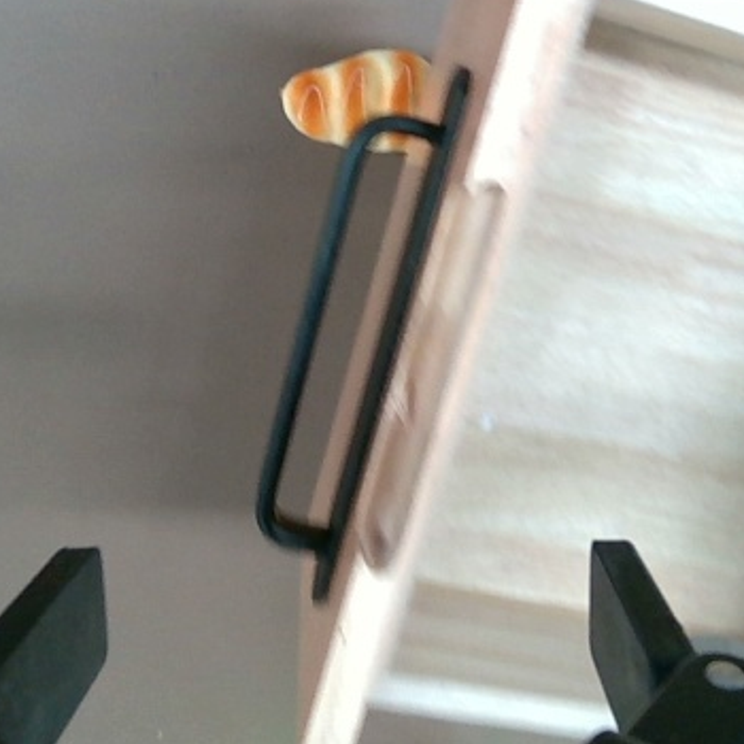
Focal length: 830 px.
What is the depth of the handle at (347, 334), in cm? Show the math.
Physical span ≈ 16.7 cm
Edge pixels: (286, 548), (409, 118)
Span in pixels = √((409 − 286)² + (548 − 118)²) = 447 px
Distance from the camera = focal length × physical span ÷ span in pixels = 830 × 16.7 ÷ 447 = 31.0 cm
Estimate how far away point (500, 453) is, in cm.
37.1
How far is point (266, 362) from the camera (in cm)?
56.4
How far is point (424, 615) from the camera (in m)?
0.367
